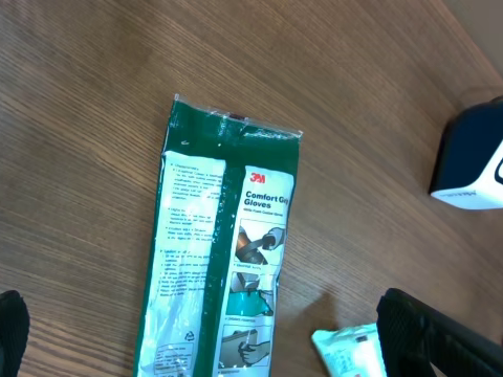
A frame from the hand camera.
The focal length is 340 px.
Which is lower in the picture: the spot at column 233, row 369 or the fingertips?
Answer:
the spot at column 233, row 369
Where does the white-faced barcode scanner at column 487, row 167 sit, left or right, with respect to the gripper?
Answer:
right
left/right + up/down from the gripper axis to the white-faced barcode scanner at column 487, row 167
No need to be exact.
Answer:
right by 30cm, down by 6cm
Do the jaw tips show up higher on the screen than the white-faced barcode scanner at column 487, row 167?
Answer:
no
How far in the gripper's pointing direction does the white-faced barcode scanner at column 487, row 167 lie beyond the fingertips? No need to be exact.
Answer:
26cm
